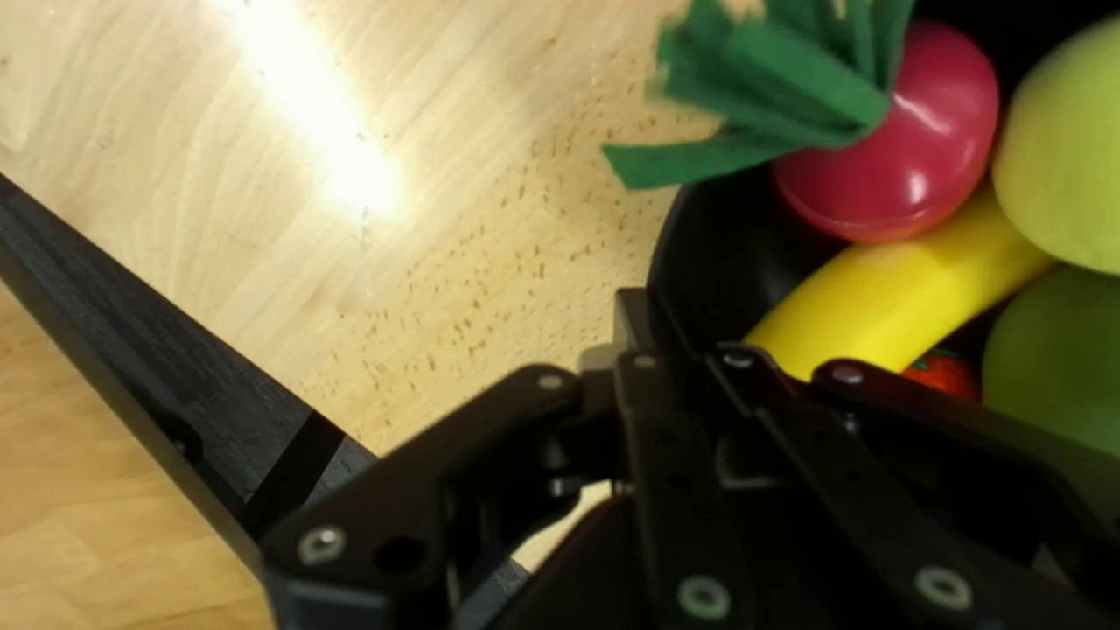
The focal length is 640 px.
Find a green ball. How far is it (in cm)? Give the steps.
Location: (1055, 156)
Endpoints: (1056, 50), (1056, 256)
Size in pixels = 256 − 50 = 206 px
Actual size ≈ 4.9 cm
Distance = focal length × actual size ÷ size in pixels = 640 × 4.9 ÷ 206 = 15.2 cm
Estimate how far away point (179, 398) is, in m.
1.426
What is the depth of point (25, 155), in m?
0.232
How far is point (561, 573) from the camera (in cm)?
8.0
